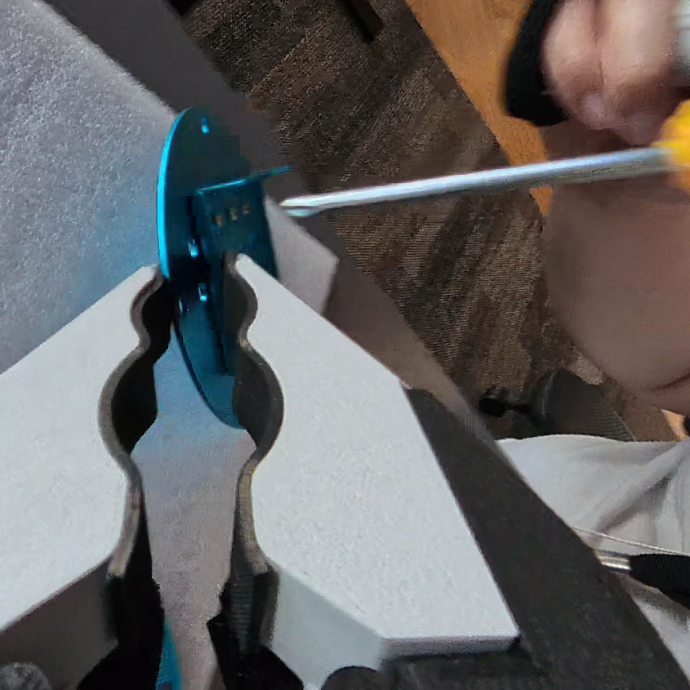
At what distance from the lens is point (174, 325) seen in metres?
0.134

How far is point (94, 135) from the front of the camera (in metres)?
0.164

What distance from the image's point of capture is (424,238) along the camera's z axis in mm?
1639

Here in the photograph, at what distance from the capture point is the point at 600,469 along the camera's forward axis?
37.6 centimetres

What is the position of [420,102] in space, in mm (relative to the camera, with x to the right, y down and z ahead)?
(171, -635, 1773)

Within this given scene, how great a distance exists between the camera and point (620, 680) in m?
0.068

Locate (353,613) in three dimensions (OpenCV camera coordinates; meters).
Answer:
(0.000, 0.027, 0.068)

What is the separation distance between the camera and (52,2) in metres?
0.166

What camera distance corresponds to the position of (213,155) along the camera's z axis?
15.5cm

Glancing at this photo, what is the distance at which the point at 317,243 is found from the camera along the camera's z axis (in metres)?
0.225

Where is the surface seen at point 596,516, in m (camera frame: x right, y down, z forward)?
(0.110, 0.079, 0.343)

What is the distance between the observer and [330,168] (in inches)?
55.98
